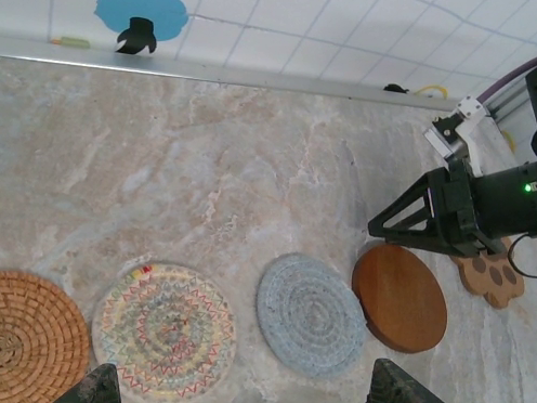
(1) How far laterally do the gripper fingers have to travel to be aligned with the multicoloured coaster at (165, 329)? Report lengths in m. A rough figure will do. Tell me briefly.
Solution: Taken left-right from the claw, the multicoloured coaster at (165, 329) is located 0.06 m left.
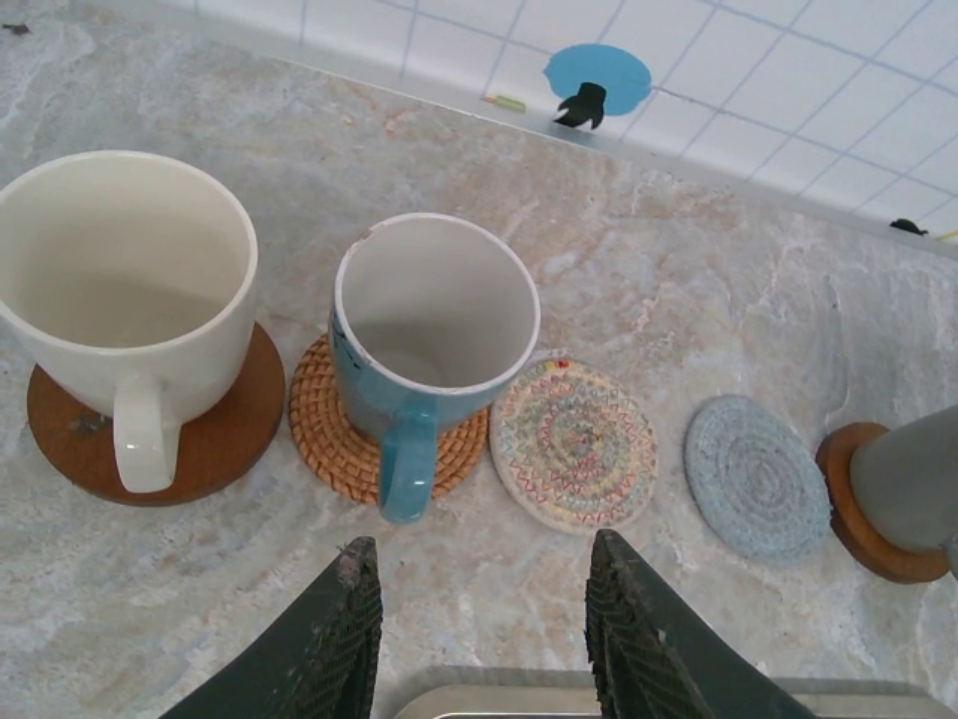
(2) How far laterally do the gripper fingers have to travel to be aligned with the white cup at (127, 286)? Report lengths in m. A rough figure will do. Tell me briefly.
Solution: Taken left-right from the claw, the white cup at (127, 286) is located 0.15 m left.
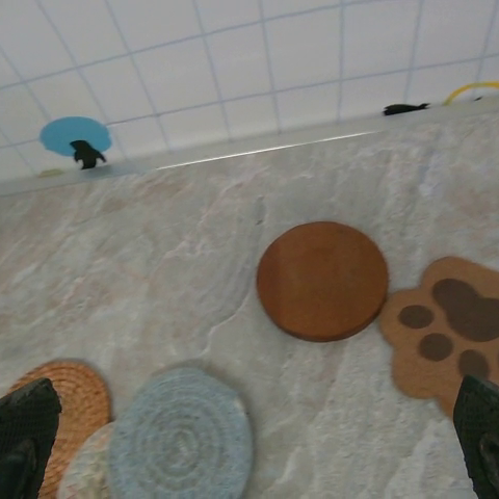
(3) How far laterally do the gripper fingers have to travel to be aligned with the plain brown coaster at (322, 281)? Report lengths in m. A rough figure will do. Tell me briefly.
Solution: Taken left-right from the claw, the plain brown coaster at (322, 281) is located 0.06 m right.
